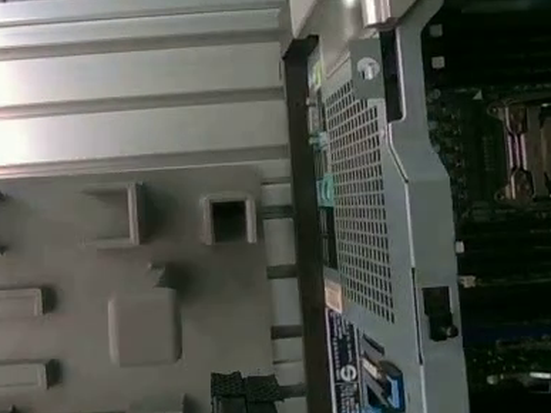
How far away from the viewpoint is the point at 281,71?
37.4cm

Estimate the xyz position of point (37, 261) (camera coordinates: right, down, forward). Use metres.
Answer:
(-0.153, 0.036, 0.349)

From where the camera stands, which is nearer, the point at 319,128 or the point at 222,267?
the point at 319,128

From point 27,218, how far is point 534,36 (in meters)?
0.350

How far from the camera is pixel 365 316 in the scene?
11.08 inches

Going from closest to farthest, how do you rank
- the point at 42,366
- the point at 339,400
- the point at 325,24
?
the point at 325,24
the point at 42,366
the point at 339,400

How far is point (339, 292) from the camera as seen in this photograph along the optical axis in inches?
12.92

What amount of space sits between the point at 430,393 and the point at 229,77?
0.779 ft

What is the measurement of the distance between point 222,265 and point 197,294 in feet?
0.081

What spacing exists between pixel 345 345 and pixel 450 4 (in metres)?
0.223

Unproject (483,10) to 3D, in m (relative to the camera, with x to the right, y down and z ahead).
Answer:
(0.134, -0.127, 0.377)

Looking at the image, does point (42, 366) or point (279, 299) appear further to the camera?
point (279, 299)

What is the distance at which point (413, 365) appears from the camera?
0.223 meters

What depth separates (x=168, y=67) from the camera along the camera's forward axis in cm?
36.9

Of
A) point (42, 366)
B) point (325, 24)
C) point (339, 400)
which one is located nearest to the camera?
point (325, 24)

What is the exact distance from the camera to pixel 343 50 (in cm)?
28.4

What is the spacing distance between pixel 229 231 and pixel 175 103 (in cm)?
9.4

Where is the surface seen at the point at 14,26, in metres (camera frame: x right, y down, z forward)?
(-0.174, -0.120, 0.355)

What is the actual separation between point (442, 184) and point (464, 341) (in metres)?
0.178

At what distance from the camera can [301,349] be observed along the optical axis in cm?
38.1

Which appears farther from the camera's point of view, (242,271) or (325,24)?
(242,271)

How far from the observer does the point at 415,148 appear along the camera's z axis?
0.227 metres

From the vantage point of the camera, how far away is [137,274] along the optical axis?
1.176 ft
